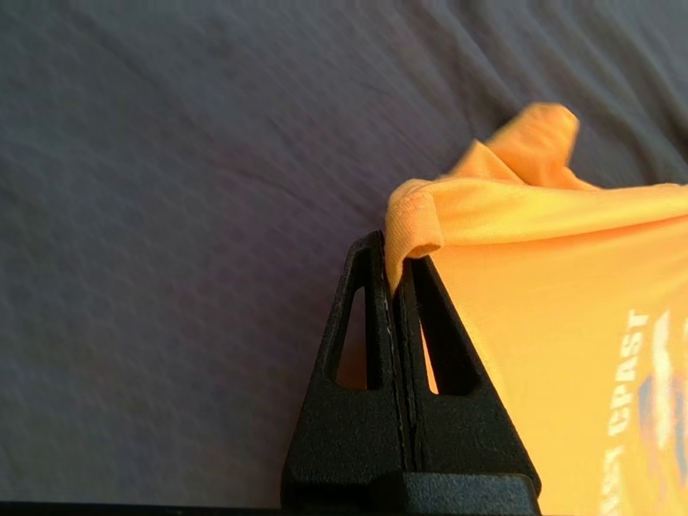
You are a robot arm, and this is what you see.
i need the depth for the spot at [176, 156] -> 13.6 cm
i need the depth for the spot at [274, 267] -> 15.4 cm
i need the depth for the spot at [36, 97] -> 11.8 cm
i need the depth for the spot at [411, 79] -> 19.3 cm
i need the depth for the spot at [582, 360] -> 20.9 cm
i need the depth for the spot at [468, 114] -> 21.5 cm
